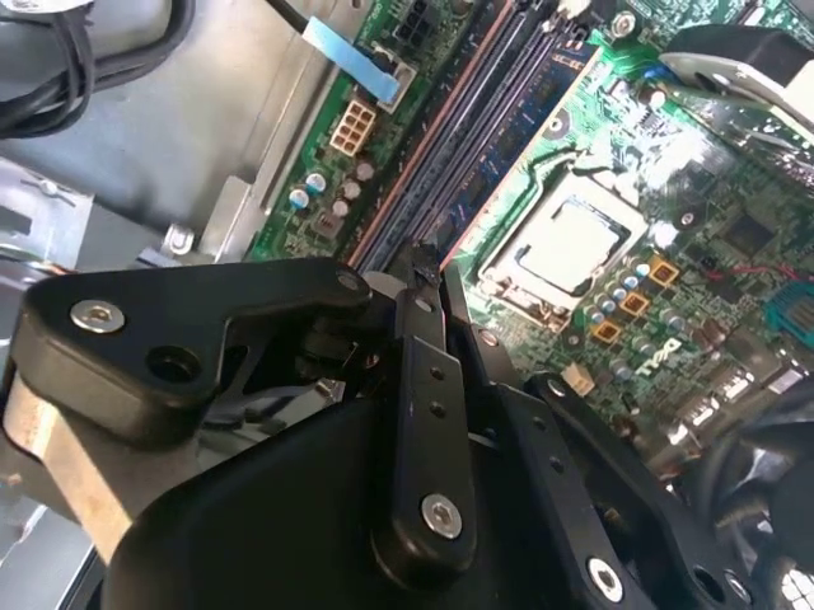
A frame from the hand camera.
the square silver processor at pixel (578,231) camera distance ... 22 cm
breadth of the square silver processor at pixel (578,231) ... 7 cm
